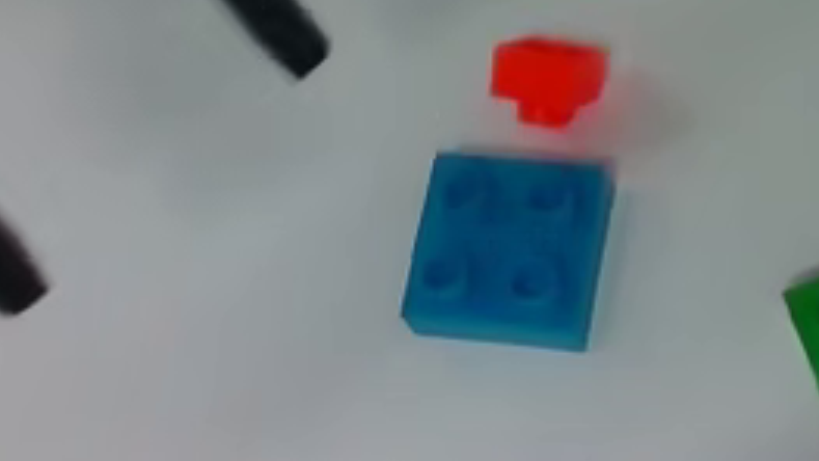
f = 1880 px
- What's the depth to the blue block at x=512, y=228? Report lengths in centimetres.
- Approx. 31.9 centimetres.
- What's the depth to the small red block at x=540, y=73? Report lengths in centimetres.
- Approx. 33.0 centimetres.
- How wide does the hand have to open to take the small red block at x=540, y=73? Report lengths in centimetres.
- Approx. 2.0 centimetres.
